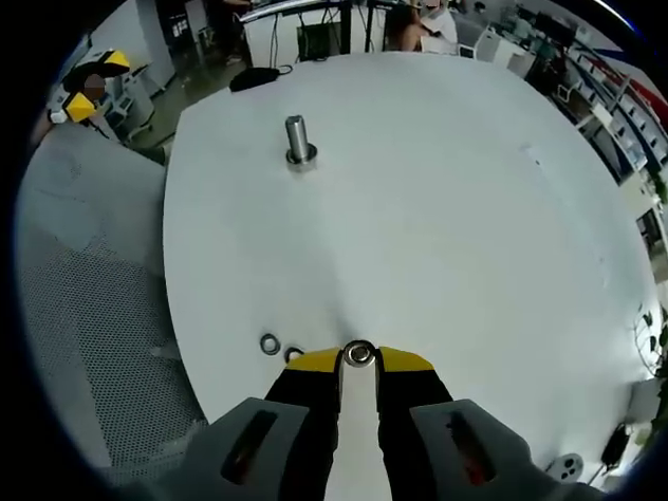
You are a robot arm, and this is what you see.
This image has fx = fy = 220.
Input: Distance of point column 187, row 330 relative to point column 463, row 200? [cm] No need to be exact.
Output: Around 33 cm.
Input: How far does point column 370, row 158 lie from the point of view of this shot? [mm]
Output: Around 248 mm.
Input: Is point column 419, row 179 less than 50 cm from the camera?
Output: Yep.
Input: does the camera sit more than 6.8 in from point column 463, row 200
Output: Yep.
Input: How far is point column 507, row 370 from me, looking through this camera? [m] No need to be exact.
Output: Around 0.15 m.
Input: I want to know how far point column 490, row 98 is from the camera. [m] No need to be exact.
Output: Around 0.33 m.
